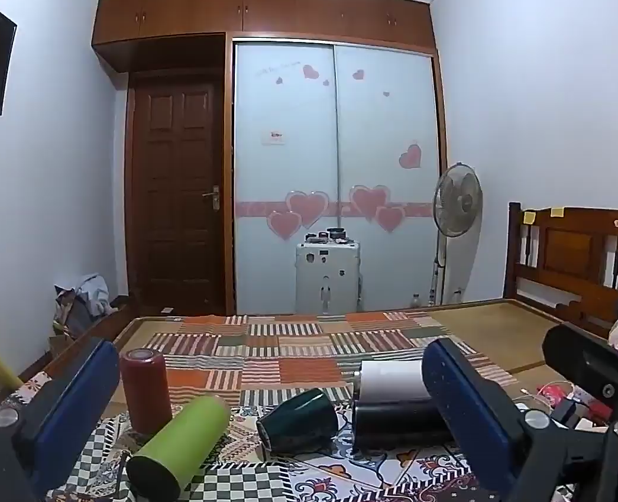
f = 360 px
[request] I need to know: is the red cup located at (145, 391) over 3 feet from the camera?
[reply] no
[request] Please report the distance between the lens and the fan located at (457, 205). I need it in feet. Reply in plain English.
[reply] 6.4 feet.
[request] How far back from the lens is the patchwork bed mat located at (300, 347)? I need it in feet. Reply in plain English.
[reply] I'd say 4.0 feet.
[request] Check: the black cup located at (401, 427) nearer than 0.6 feet to camera?
[reply] no
[request] Compare point (374, 71) with the white cup located at (392, 381): which one is closer to the camera? Reply in plain English.
[reply] The white cup located at (392, 381) is closest.
[request] distance from camera to point (447, 249)? I need it in feet. Reply in plain English.
[reply] Approximately 8.1 feet.
